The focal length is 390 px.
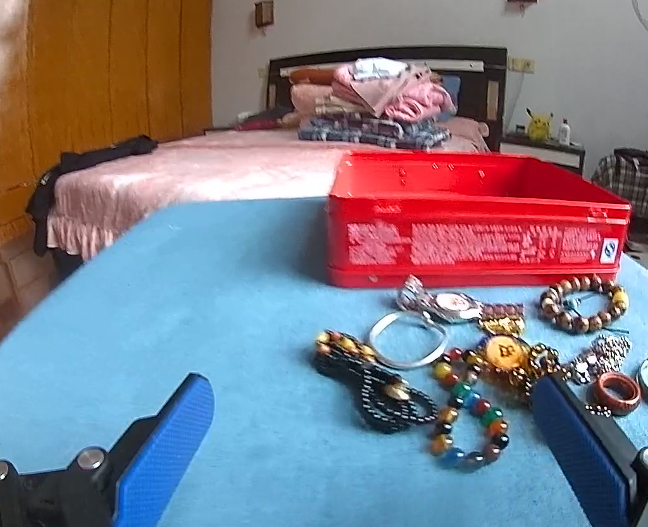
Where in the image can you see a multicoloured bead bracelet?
(468, 425)

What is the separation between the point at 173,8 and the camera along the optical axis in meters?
2.87

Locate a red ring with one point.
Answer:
(616,394)

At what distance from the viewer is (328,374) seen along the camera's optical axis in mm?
196

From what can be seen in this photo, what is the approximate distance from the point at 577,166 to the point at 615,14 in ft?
3.59

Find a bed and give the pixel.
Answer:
[196, 171]

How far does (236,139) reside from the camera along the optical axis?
196.3 cm

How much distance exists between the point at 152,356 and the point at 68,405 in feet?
0.20

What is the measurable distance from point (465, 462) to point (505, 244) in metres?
0.17

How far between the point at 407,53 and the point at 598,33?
128.5 cm

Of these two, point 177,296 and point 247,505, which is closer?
point 247,505

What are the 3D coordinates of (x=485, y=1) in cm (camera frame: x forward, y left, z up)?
(192.4, -96.6, 169.7)

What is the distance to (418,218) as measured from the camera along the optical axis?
0.832 feet

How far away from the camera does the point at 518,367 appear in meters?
0.17

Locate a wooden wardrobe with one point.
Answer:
(56, 64)

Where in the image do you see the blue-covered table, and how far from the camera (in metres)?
(221, 311), 0.257 metres

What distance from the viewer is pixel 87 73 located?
2440mm

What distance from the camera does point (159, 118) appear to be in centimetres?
317.6

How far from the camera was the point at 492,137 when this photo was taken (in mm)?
2166

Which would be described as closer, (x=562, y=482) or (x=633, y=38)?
(x=562, y=482)

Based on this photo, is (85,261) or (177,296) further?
(85,261)

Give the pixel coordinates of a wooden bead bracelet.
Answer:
(581, 301)

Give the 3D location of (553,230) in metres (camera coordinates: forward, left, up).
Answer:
(0.245, -0.164, 0.025)
